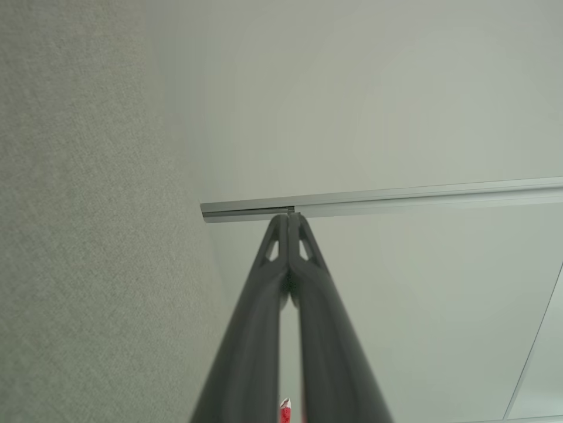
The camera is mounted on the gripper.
What distance separates the point at [129, 281] from the point at [431, 158] in millimetres? Answer: Roughly 638 mm.
The point at [226, 183] from the point at [545, 253], distance in millimetres? Answer: Roughly 851 mm.
The point at [304, 101] is how far from the camera in millimetres? Answer: Roughly 629 mm.
quick q: the point at [431, 158] farther from cam than the point at [226, 183]? Write 1 for yes and 0 for no. Answer: 0
